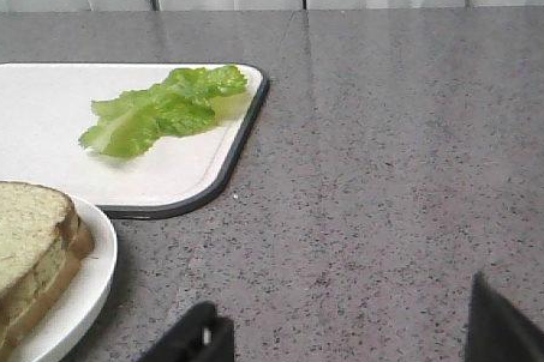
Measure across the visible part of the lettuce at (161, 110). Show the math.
True span ≈ 14.4 cm
Edges: (80, 140), (245, 80)
Apparent span = √((245 - 80)² + (140 - 80)²) = 176 px
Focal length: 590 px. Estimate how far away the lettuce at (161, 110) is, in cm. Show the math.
Distance from the camera = focal length × true span / apparent span = 590 × 14.4 / 176 = 48.3 cm
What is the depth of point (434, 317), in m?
0.322
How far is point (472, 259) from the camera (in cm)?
35.8
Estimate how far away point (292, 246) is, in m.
0.374
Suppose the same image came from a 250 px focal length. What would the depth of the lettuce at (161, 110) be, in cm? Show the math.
Distance from the camera = focal length × true span / apparent span = 250 × 14.4 / 176 = 20.5 cm
